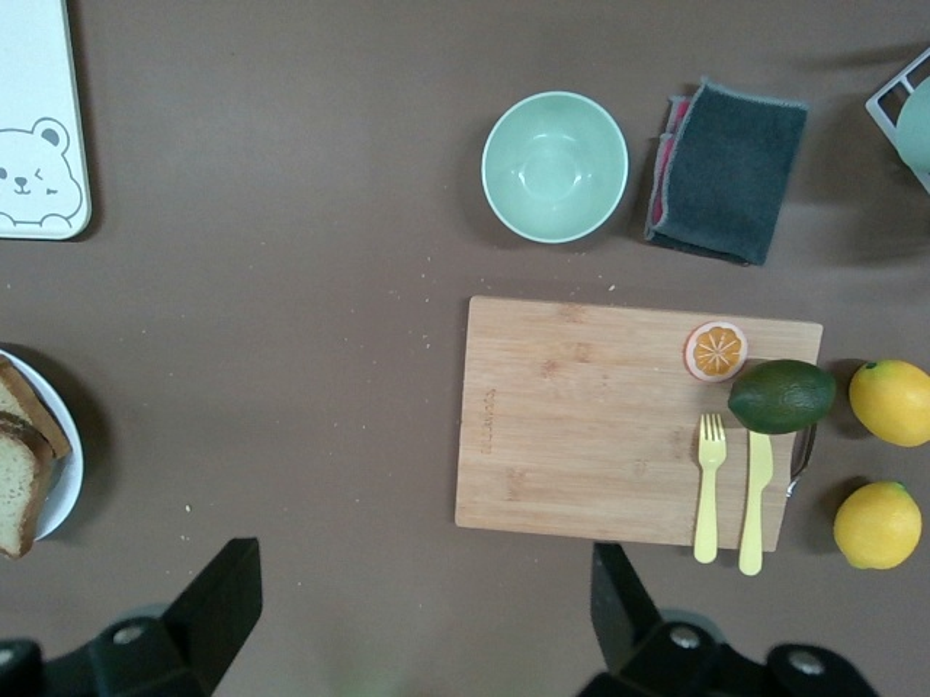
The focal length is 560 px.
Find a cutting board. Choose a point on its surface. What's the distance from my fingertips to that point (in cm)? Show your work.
Where the fingertips would meet: pixel (431, 555), depth ≈ 16.4 cm
Cutting board: pixel (611, 421), depth ≈ 54.5 cm
Ahead = object depth − fingertip depth = 54.5 − 16.4 = 38.1 cm
Right of the fingertips ≈ 14.9 cm
Down from the fingertips ≈ 0.9 cm
Straight-line distance = √(ahead² + right² + down²) = √(38.1² + 14.9² + 0.9²) = 40.9 cm
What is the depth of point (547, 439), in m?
0.55
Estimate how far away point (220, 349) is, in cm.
56.5
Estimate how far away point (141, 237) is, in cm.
54.5
